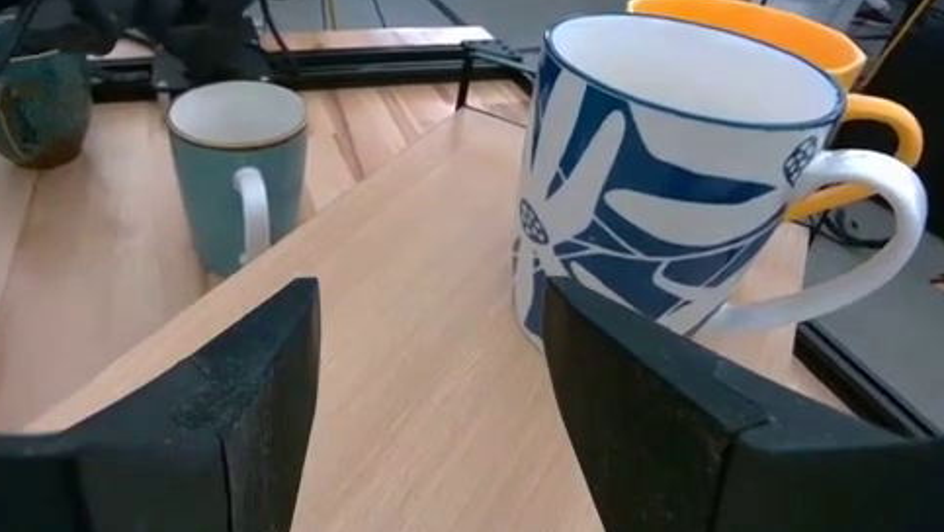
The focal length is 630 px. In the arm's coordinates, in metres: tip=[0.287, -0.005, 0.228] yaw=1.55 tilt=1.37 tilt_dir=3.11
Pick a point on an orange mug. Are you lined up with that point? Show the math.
Orange mug: at (806, 38)
Going straight down, the gripper lands: below the image
Error right in the image ~ 0.170 m
Error up in the image ~ 0.177 m
Image right, in the arm's axes = (cos(yaw), sin(yaw)) = (cos(1.55), sin(1.55)) = (0.021, 1.000)
Image up, in the arm's axes = (-sin(yaw), cos(yaw)) = (-1.000, 0.021)
Move = error right * image right + error up * image up = 0.170 * (0.021, 1.000) + 0.177 * (-1.000, 0.021) = (-0.173, 0.174) m
New position = tip + move = (0.287, -0.005) + (-0.173, 0.174) = (0.114, 0.169) m
Length of the move = sqrt((-0.173)**2 + 0.174**2) = 0.245 m
Lined up (within 0.02 m)? 0.245 >= 0.02, so no
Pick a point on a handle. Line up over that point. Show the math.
Handle: at (866, 108)
Going straight down, the gripper lands: below the image
Error right in the image ~ 0.174 m
Error up in the image ~ 0.134 m
Image right, in the arm's axes = (cos(yaw), sin(yaw)) = (cos(1.55), sin(1.55)) = (0.021, 1.000)
Image up, in the arm's axes = (-sin(yaw), cos(yaw)) = (-1.000, 0.021)
Move = error right * image right + error up * image up = 0.174 * (0.021, 1.000) + 0.134 * (-1.000, 0.021) = (-0.130, 0.177) m
New position = tip + move = (0.287, -0.005) + (-0.130, 0.177) = (0.157, 0.172) m
Length of the move = sqrt((-0.130)**2 + 0.177**2) = 0.220 m
Lined up before moving (within 0.02 m)? 0.220 >= 0.02, so no
